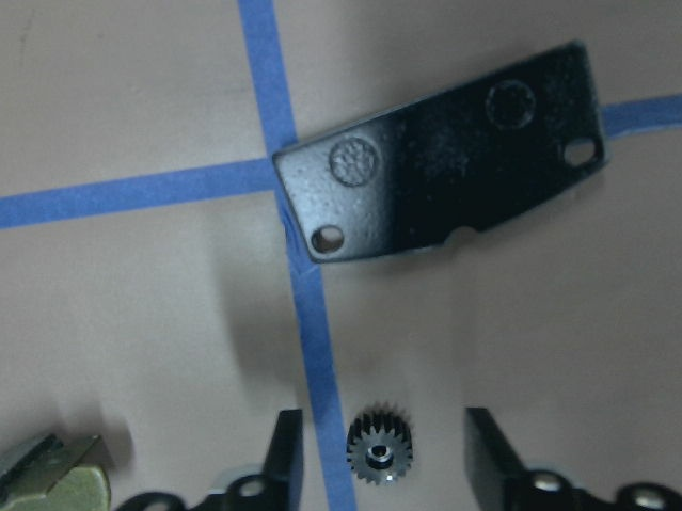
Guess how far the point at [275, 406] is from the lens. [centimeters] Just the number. 16.9
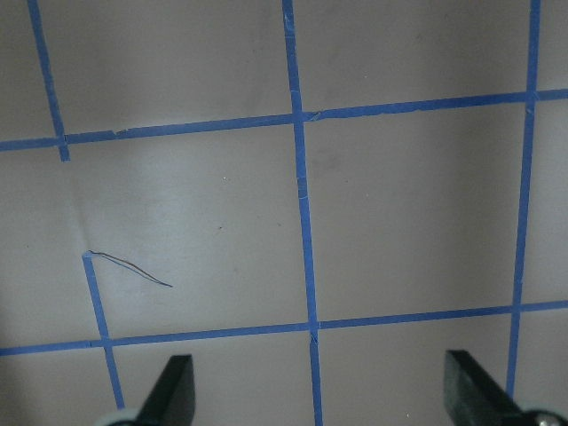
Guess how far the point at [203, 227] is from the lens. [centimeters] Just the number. 45.4
